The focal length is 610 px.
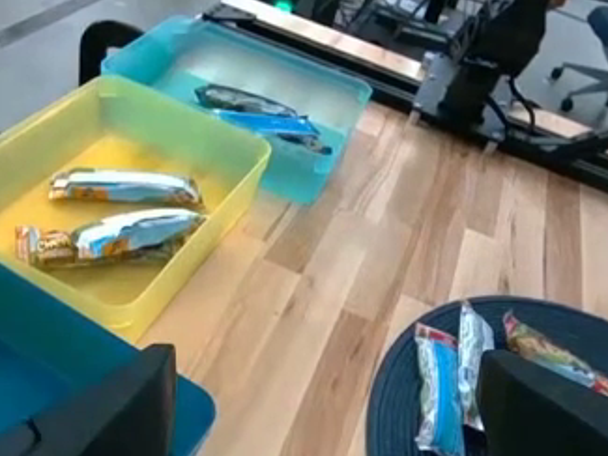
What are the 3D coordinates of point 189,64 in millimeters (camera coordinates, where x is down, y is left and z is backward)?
(-203, 143, -769)

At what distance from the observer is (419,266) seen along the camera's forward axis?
0.594 m

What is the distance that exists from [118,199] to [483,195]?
41.8cm

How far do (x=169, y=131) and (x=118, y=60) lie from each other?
107 millimetres

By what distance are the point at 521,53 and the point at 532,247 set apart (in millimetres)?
237

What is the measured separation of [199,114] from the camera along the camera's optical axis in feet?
1.895

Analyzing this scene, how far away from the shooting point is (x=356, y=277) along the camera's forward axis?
55.9 cm

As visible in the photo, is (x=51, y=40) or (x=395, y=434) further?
(x=51, y=40)

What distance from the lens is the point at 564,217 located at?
730mm

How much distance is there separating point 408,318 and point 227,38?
0.440 m

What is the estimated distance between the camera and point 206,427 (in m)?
0.335

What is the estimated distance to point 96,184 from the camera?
53.5 cm

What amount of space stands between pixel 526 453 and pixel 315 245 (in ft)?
1.613

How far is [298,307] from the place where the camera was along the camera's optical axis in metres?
0.511

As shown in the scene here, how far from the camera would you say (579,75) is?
333.2 cm

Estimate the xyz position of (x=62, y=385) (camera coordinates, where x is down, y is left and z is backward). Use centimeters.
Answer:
(10.7, 16.4, -39.7)

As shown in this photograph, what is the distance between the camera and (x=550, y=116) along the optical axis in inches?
35.17

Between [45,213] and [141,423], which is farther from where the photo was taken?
[45,213]

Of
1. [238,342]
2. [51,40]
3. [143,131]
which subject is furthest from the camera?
[51,40]

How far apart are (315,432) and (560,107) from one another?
117.76 inches

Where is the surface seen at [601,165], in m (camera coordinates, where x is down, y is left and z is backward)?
(-0.082, -0.393, -0.821)

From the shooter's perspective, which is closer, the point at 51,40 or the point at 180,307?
the point at 180,307

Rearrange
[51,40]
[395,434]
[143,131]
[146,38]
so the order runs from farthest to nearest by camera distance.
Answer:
[51,40], [146,38], [143,131], [395,434]
